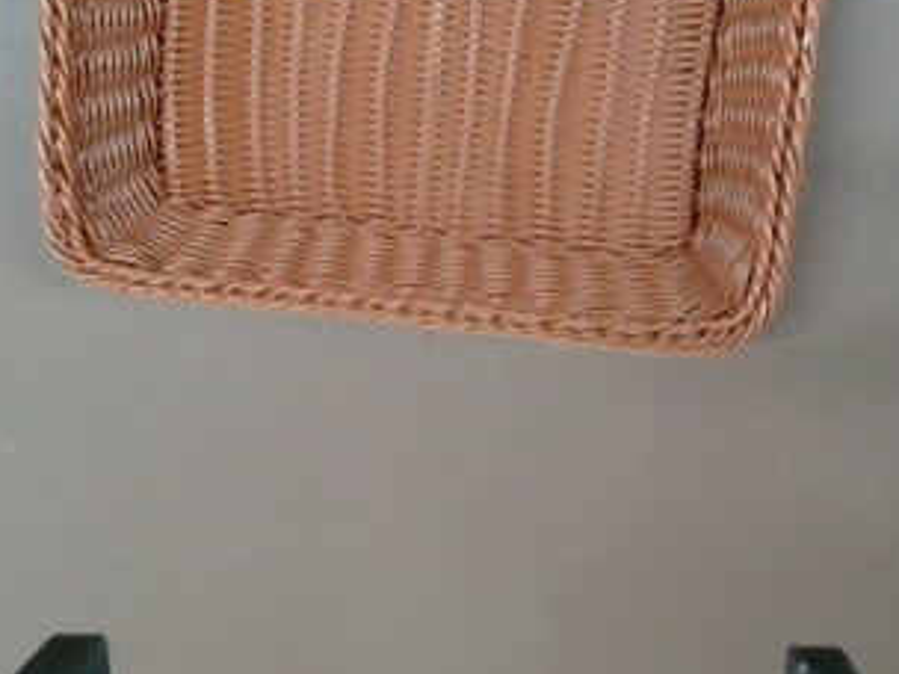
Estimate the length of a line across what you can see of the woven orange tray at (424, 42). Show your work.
Real size ≈ 34.3 cm
Opposite edges: (43, 3), (808, 85)
Size in the image = √((808 − 43)² + (85 − 3)²) = 769 px
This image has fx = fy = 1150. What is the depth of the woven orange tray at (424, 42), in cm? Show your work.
Distance = focal length × real size ÷ size in the image = 1150 × 34.3 ÷ 769 = 51.3 cm
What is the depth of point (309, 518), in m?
0.620
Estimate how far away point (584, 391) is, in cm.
60.2
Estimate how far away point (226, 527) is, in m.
0.622
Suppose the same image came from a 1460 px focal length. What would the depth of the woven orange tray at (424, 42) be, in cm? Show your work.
Distance = focal length × real size ÷ size in the image = 1460 × 34.3 ÷ 769 = 65.1 cm
